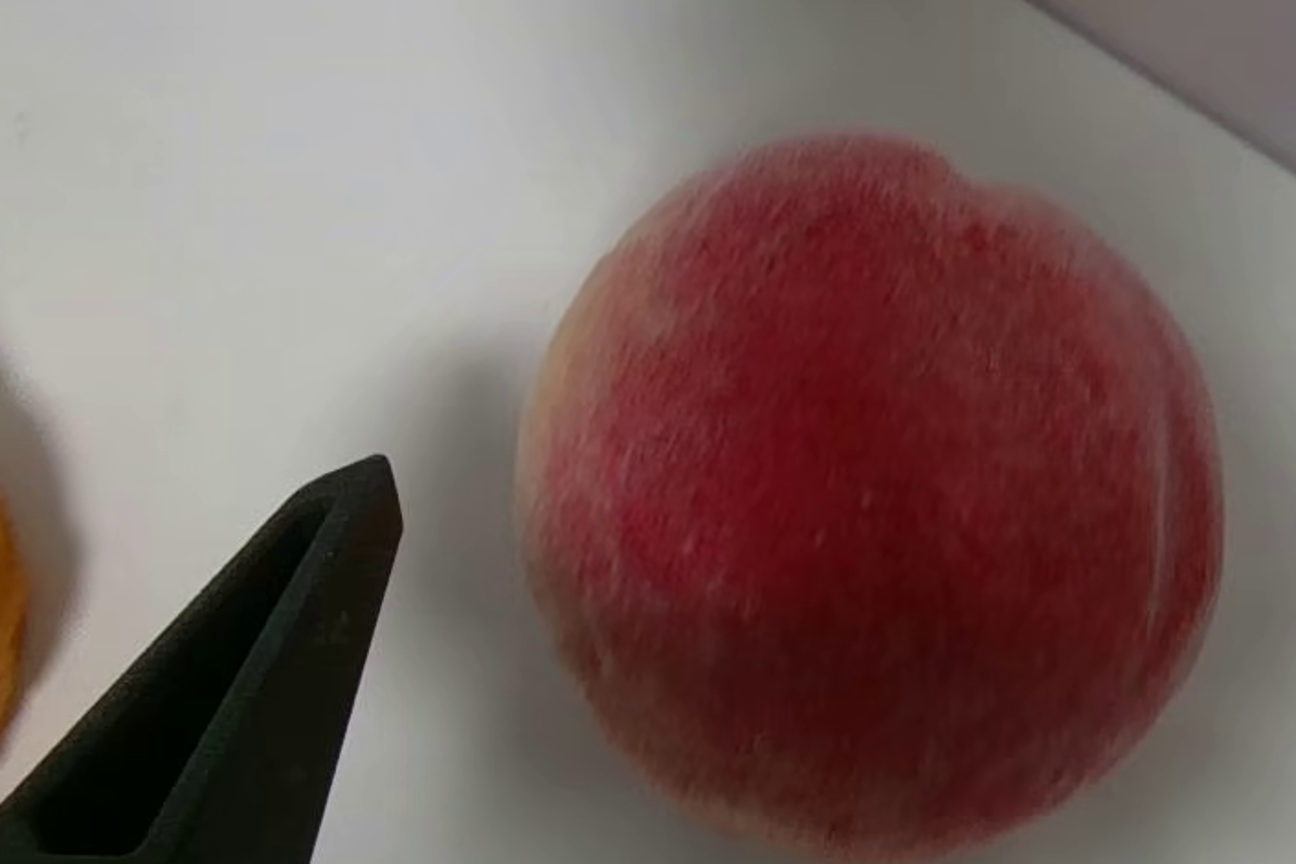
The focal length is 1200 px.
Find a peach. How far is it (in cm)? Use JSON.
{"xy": [867, 490], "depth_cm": 9.4}
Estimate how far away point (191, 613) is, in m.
0.099
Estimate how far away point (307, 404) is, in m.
0.184
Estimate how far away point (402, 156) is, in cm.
19.1
